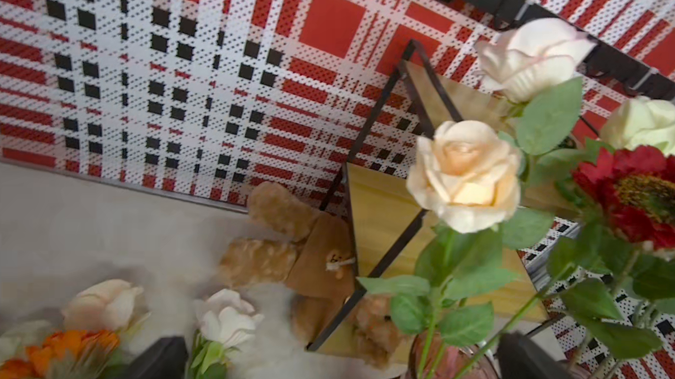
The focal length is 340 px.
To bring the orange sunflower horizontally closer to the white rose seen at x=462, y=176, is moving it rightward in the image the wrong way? No.
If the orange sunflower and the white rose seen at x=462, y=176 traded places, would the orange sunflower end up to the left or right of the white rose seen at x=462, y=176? Right.
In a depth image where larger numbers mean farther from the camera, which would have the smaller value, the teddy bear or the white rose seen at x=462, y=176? The white rose.
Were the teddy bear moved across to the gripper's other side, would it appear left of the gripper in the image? No.
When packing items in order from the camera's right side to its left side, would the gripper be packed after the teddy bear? No.
